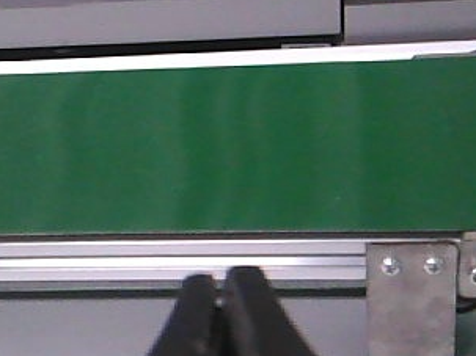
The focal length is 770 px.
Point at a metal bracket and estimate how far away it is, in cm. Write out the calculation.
Location: (412, 273)
Edge pixels: (368, 309), (454, 309)
Apparent size = 454 - 368 = 86 px
Real size ~ 3.2 cm
Distance = focal length * real size / apparent size = 770 * 3.2 / 86 = 28.7 cm
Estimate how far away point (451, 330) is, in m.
0.297
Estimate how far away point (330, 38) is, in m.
0.599
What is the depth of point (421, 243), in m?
0.281
